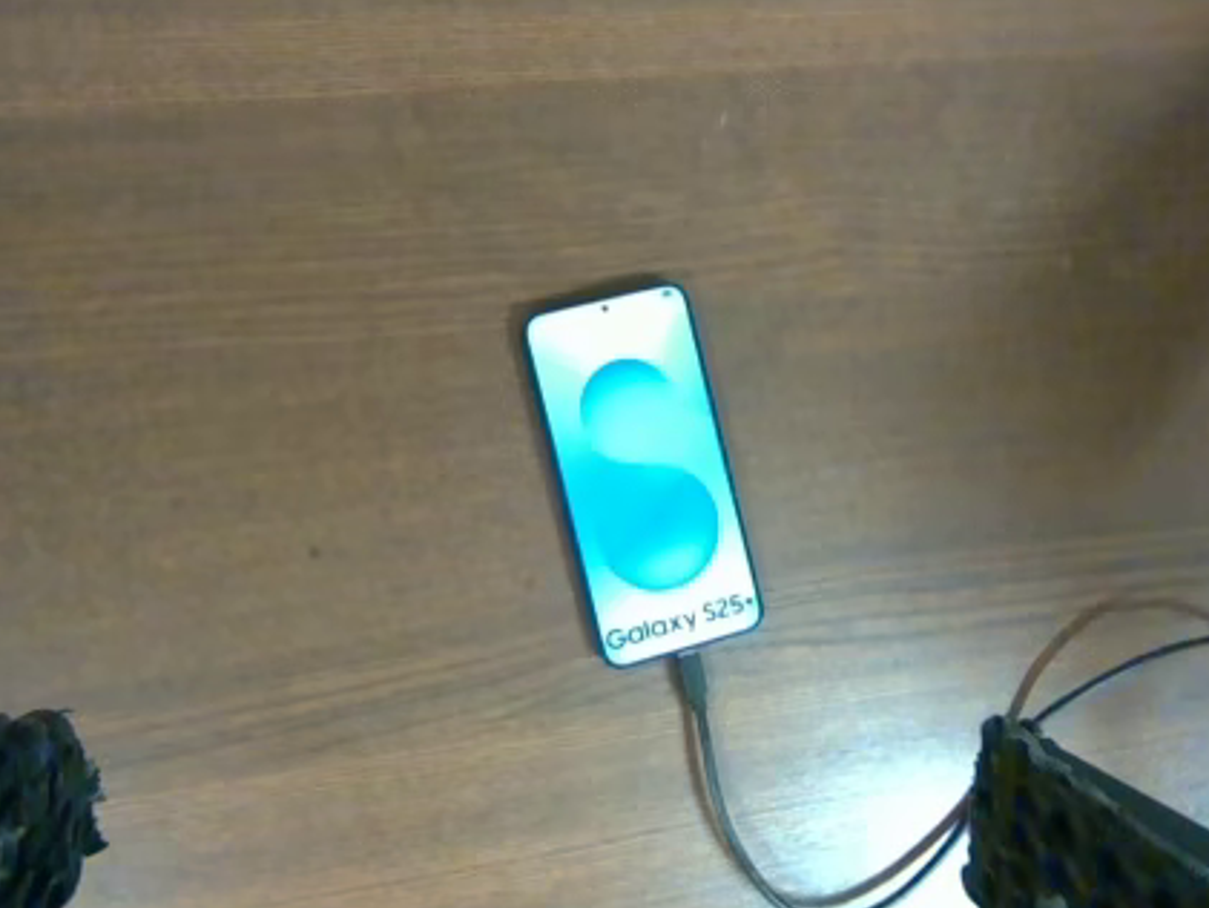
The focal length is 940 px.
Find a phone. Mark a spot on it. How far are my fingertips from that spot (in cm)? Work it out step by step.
Where the fingertips would meet: at (538, 771), depth ≈ 9.5 cm
Phone: at (613, 349), depth ≈ 40.6 cm
Forward = object depth − fingertip depth = 40.6 − 9.5 = 31.1 cm
Right of the fingertips ≈ 2.9 cm
Down from the fingertips ≈ -7.4 cm
Distance = √(forward² + right² + down²) = √(31.1² + 2.9² + (-7.4)²) = 32.1 cm
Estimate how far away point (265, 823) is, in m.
0.386
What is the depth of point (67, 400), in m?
0.377
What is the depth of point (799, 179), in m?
0.432
